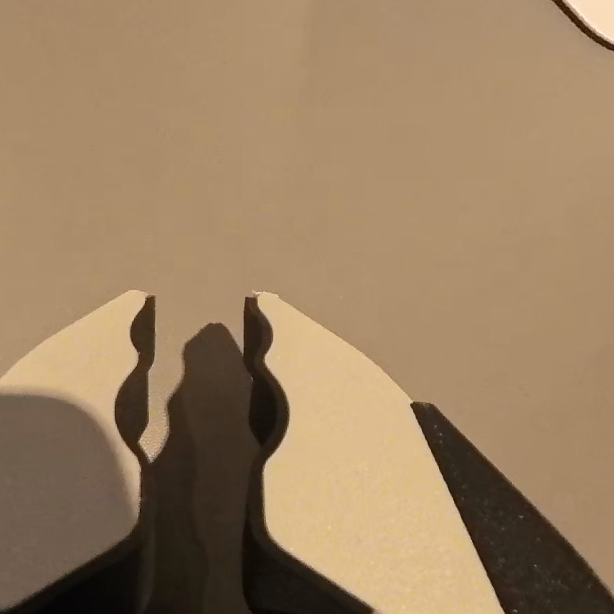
From the viewpoint of this photo, point (225, 215) is 18.5 centimetres away.
Between point (411, 551) and point (81, 26), the lens is nearest to point (411, 551).
The camera sees point (221, 147) at a depth of 19.4 centimetres.
The estimated distance from point (478, 549) to point (295, 20) is 21.0 centimetres.
The camera is separated from point (478, 549) by 7.2 centimetres.
